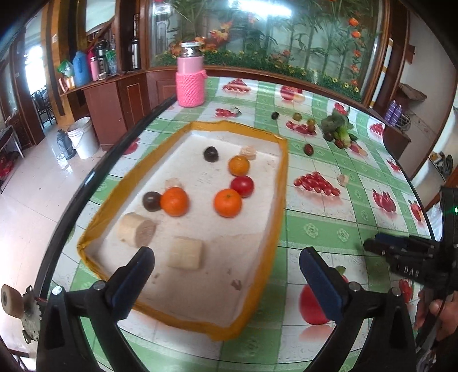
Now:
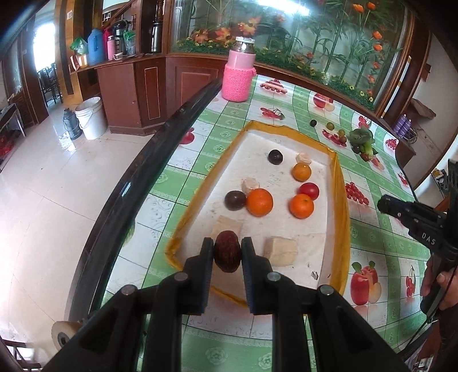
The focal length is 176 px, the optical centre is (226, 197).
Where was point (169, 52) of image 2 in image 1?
[148, 67]
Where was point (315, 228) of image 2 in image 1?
[248, 227]
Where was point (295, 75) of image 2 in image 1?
[273, 75]
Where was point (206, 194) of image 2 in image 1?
[128, 197]
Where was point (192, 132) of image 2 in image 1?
[137, 142]
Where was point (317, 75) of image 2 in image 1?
[297, 72]
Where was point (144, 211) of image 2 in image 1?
[84, 216]
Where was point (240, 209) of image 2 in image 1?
[159, 210]
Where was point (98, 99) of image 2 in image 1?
[88, 119]
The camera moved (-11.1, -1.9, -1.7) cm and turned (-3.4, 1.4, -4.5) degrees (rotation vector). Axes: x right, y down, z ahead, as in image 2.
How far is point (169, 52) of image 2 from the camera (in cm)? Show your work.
Match in image 1: (148, 67)
Lens distortion: too large to triangulate
Estimated depth ≈ 93.3 cm
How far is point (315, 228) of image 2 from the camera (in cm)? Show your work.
Match in image 1: (248, 227)
Lens distortion: too large to triangulate
Estimated depth ≈ 23.1 cm
